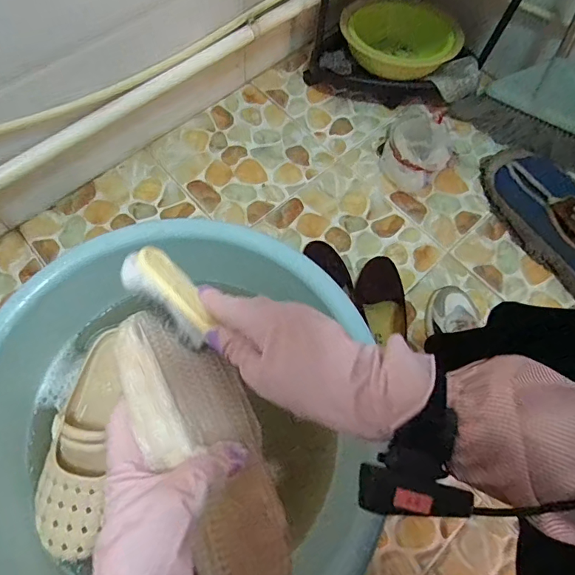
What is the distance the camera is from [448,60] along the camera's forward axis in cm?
89.8

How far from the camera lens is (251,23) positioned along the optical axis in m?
0.81

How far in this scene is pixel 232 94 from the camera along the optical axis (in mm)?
978

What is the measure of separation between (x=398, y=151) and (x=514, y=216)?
0.26m

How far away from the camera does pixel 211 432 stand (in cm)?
34.8

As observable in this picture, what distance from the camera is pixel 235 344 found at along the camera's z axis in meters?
0.36

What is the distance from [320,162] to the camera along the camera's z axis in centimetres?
94.3

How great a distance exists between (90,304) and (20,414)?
156 mm

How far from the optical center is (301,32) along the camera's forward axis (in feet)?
3.14

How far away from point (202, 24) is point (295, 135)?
0.29 m

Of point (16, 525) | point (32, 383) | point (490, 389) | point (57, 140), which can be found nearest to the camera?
point (490, 389)

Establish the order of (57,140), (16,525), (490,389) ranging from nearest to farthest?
(490,389) → (16,525) → (57,140)

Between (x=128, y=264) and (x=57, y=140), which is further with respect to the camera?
(x=57, y=140)

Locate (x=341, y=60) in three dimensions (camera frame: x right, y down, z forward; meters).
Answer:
(0.109, -0.464, 0.880)

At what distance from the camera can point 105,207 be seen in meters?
0.88

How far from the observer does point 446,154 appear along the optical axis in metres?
0.87

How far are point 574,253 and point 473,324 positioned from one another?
263mm

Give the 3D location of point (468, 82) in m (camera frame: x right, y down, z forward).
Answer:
(0.380, -0.434, 0.921)

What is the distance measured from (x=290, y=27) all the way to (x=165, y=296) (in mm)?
823

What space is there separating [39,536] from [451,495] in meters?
0.42

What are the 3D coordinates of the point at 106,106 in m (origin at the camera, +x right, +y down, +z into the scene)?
(-0.354, -0.352, 0.826)

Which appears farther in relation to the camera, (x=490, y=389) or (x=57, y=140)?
(x=57, y=140)

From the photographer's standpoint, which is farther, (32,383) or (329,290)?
(32,383)
